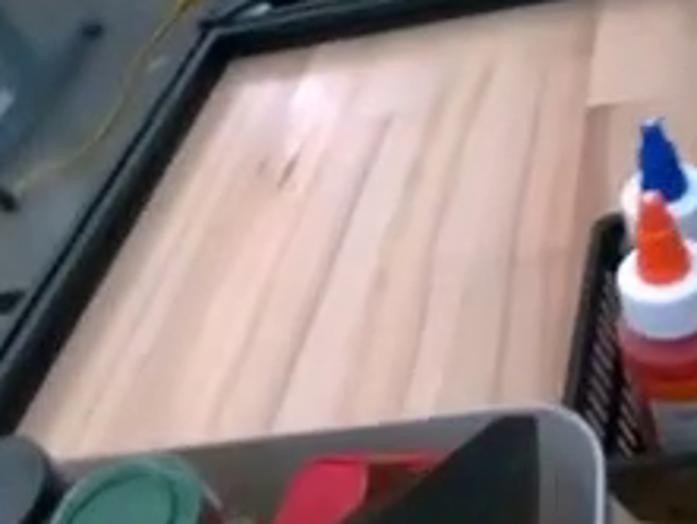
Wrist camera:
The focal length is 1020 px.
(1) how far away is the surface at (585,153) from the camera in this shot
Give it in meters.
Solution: Approximately 0.486 m
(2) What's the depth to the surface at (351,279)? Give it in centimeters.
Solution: Approximately 48.1 cm
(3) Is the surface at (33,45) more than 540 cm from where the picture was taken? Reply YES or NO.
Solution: NO
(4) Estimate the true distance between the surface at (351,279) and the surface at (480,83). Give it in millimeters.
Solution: Approximately 154 mm
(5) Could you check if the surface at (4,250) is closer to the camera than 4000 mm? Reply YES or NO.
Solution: YES
